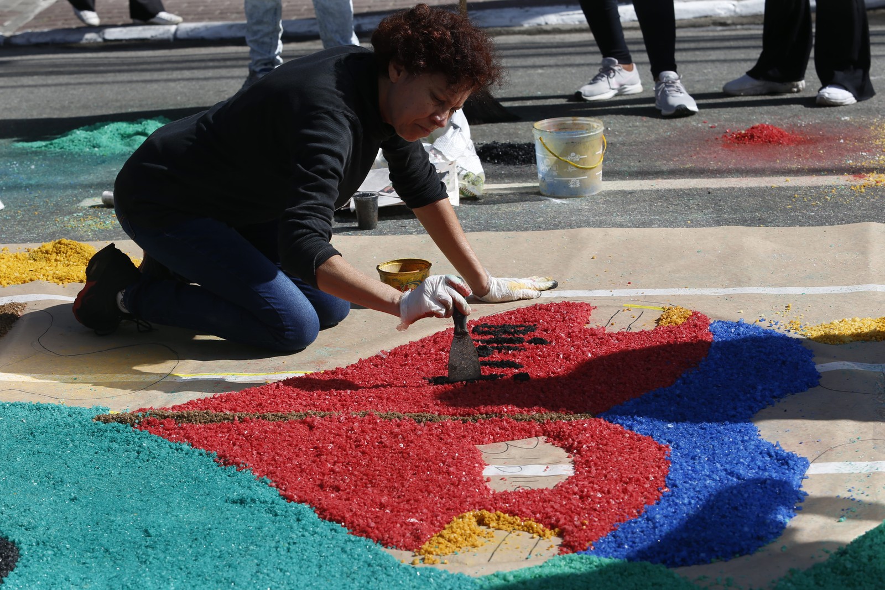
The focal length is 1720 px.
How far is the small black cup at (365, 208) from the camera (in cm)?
803.9
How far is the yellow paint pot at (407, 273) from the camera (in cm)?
635.5
